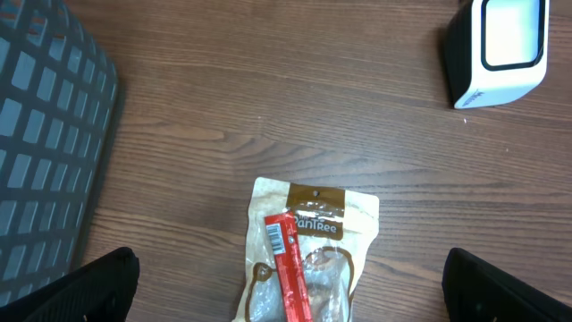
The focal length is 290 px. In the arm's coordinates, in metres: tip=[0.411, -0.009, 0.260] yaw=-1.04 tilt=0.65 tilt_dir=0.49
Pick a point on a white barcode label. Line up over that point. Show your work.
White barcode label: pixel (273, 228)
Where the gripper would land: (279, 233)
Gap right in the picture ~ -0.007 m
Gap up in the picture ~ 0.005 m
Picture right, in the arm's axes = (cos(yaw), sin(yaw)) = (cos(-1.04), sin(-1.04)) = (0.506, -0.862)
Picture up, in the arm's axes = (-sin(yaw), cos(yaw)) = (0.862, 0.506)
Move = gap right * picture right + gap up * picture up = -0.007 * (0.506, -0.862) + 0.005 * (0.862, 0.506) = (0.001, 0.009) m
Goal = tip + move = (0.411, -0.009) + (0.001, 0.009) = (0.412, 0.000) m
Distance to move = sqrt(0.001**2 + 0.009**2) = 0.009 m
Lined up already (within 0.02 m)? 0.009 < 0.02, so yes
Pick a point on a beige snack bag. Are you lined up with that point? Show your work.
Beige snack bag: pixel (336, 213)
Where the gripper would land: (279, 233)
Gap right in the picture ~ 0.068 m
Gap up in the picture ~ 0.023 m
Picture right, in the arm's axes = (cos(yaw), sin(yaw)) = (cos(-1.04), sin(-1.04)) = (0.506, -0.862)
Picture up, in the arm's axes = (-sin(yaw), cos(yaw)) = (0.862, 0.506)
Move = gap right * picture right + gap up * picture up = 0.068 * (0.506, -0.862) + 0.023 * (0.862, 0.506) = (0.054, -0.047) m
Goal = tip + move = (0.411, -0.009) + (0.054, -0.047) = (0.465, -0.056) m
Distance to move = sqrt(0.054**2 + (-0.047)**2) = 0.072 m
Lined up (within 0.02 m)? 0.072 >= 0.02, so no
